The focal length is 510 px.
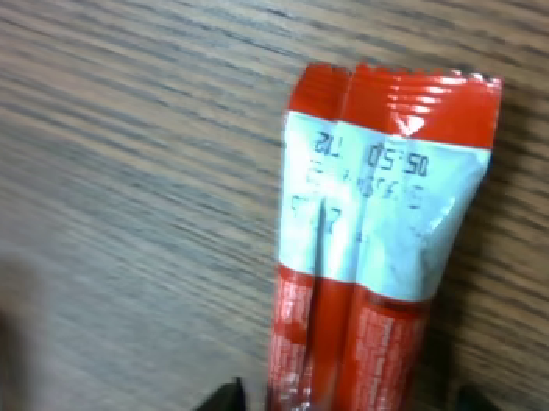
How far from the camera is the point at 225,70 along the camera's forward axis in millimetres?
97

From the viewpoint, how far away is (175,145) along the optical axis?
0.350ft

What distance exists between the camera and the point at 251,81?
0.095 meters

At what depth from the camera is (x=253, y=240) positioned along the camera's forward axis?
104 millimetres

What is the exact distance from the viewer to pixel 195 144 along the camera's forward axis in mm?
104

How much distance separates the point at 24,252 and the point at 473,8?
0.387 ft

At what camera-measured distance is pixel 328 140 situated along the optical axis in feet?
0.246

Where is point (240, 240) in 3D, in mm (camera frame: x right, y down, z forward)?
(-6, 7, 106)

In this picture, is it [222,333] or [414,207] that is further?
[222,333]

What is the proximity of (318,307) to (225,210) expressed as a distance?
1.31 inches

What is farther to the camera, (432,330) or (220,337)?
(220,337)

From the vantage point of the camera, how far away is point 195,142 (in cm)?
10.4

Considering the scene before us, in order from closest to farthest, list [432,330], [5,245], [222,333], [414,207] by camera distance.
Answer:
[414,207] < [432,330] < [222,333] < [5,245]

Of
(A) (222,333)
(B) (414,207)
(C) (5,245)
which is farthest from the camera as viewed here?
(C) (5,245)

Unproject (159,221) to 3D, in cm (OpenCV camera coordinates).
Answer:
(-2.4, 0.4, 11.4)

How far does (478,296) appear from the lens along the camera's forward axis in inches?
3.38

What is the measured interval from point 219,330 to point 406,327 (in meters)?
0.052

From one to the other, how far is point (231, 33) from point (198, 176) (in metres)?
0.029

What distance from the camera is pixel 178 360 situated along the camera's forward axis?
0.122 m

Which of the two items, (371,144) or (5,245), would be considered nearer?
(371,144)

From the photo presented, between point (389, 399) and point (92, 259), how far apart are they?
7.8 cm

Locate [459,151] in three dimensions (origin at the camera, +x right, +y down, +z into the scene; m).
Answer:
(0.025, -0.007, 0.066)
